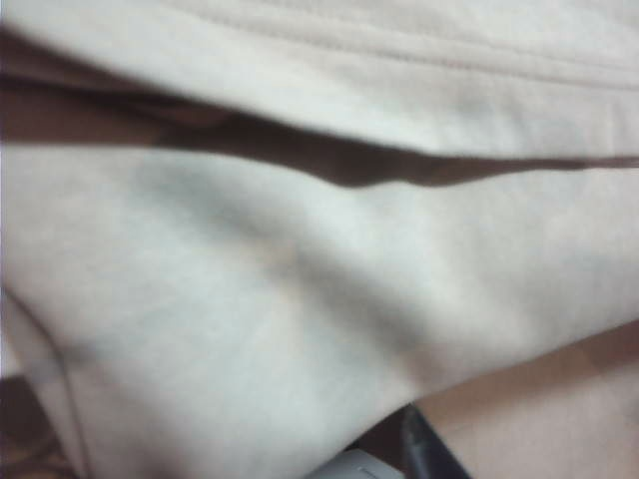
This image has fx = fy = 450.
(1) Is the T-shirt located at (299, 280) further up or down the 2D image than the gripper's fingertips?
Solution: up
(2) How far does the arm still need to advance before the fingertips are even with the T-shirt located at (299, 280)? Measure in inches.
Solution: 0.4
